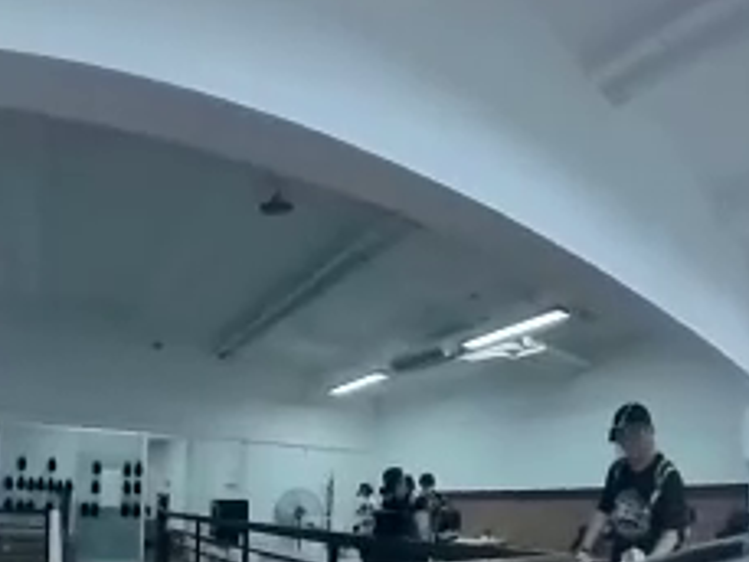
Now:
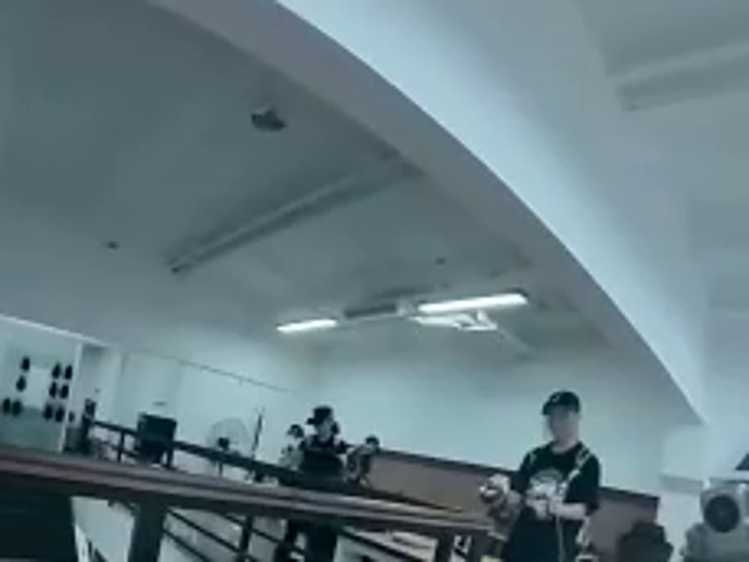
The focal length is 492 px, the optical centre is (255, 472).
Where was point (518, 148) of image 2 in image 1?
[517, 179]
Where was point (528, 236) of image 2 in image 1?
[546, 262]
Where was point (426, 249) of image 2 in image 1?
[459, 287]
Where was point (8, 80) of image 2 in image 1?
[32, 213]
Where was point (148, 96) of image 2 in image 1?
[163, 203]
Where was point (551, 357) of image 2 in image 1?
[609, 366]
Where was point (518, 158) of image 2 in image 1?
[519, 188]
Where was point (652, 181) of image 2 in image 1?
[661, 167]
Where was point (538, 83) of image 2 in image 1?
[521, 107]
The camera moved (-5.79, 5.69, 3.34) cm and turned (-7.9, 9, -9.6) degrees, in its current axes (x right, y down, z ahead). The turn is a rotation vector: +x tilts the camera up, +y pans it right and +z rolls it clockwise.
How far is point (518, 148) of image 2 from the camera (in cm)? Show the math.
In image 1: (517, 179)
Lens distortion: too large to triangulate
Estimated depth ≈ 149.4 cm
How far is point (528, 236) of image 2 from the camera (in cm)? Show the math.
In image 1: (546, 262)
Lens distortion: too large to triangulate
Estimated depth ≈ 173.4 cm
